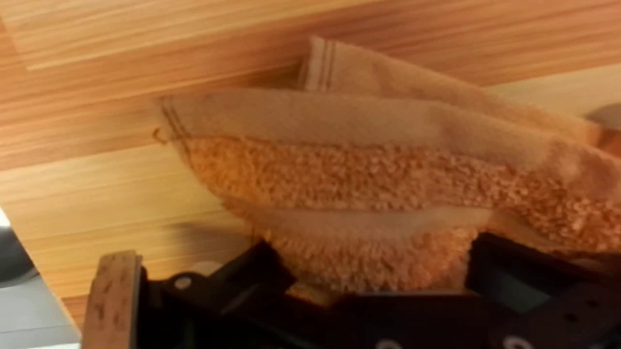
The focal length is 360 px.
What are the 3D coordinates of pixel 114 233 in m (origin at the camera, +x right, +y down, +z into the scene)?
(-0.076, 0.023, 0.140)

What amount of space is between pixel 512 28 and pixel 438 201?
0.06 metres

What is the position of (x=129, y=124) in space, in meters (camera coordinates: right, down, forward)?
(-0.061, -0.017, 0.122)

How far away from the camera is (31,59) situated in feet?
0.37

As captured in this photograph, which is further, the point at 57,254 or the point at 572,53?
the point at 57,254

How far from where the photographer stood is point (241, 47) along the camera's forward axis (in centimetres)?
11.2

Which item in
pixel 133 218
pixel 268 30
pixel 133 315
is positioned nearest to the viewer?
pixel 133 315

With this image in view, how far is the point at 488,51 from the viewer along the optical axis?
11.3 centimetres

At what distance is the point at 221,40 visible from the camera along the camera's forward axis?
0.11 meters

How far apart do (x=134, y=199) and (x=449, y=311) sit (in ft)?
0.37

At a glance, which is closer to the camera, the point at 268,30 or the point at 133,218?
the point at 268,30

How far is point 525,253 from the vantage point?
0.365 ft

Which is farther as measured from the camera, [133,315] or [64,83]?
[64,83]

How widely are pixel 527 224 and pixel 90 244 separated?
0.16 m

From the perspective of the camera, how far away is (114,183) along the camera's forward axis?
0.429ft

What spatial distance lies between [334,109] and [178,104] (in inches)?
1.99

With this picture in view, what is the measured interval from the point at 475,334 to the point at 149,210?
4.52 inches

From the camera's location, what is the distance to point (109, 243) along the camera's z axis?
142 mm

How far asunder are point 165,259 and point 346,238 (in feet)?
0.26

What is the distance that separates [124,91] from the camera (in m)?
0.12

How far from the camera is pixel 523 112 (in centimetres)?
11.3

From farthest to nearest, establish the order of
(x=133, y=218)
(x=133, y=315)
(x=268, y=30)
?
(x=133, y=218) → (x=268, y=30) → (x=133, y=315)

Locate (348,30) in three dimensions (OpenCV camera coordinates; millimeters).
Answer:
(12, -45, 110)
